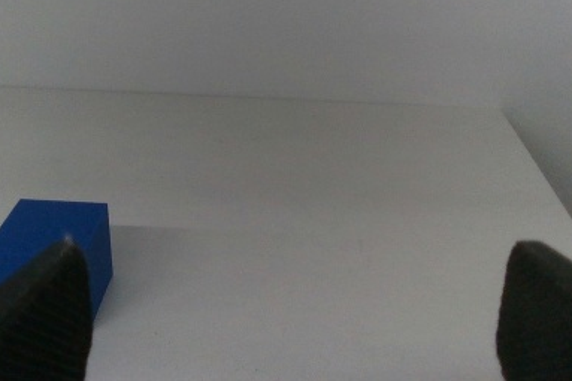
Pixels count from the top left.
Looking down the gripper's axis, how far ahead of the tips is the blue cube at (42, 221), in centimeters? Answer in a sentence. The fingertips would come level with the blue cube at (42, 221) after a forward move of 22.7 cm.
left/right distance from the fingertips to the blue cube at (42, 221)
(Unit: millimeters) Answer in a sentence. The left/right gap between the gripper fingers and the blue cube at (42, 221) measures 125 mm to the left.
